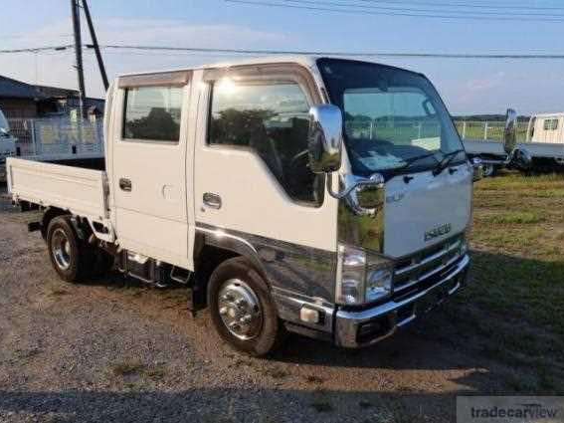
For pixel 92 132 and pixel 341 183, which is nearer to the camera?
pixel 341 183

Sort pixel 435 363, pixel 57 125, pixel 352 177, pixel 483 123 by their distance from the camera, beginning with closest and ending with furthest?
1. pixel 352 177
2. pixel 435 363
3. pixel 57 125
4. pixel 483 123

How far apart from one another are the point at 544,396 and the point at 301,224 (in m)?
2.03

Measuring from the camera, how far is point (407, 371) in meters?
3.88

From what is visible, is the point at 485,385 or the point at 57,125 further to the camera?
the point at 57,125

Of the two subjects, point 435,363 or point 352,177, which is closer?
point 352,177

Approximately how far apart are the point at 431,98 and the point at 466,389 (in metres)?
2.29

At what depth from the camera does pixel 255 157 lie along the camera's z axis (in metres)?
3.57

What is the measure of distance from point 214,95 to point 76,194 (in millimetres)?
2306

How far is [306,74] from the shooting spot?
3.34m

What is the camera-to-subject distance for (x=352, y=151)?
324 cm

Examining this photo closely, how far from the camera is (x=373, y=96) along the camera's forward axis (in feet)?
12.1

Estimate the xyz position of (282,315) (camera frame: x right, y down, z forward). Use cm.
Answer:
(1, 72, 362)

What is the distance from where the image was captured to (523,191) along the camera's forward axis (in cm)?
1332

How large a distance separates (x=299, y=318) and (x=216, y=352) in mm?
997

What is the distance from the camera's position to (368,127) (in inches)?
138

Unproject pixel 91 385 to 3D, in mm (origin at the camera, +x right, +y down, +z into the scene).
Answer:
(-1350, 1231, 3675)

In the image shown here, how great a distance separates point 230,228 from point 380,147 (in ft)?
4.03

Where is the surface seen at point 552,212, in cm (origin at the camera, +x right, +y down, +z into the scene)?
(531, 2, 1019)

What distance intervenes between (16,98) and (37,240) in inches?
1070

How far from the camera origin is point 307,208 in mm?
3338

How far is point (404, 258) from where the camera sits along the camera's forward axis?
11.4 ft

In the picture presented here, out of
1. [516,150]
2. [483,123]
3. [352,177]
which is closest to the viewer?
[352,177]
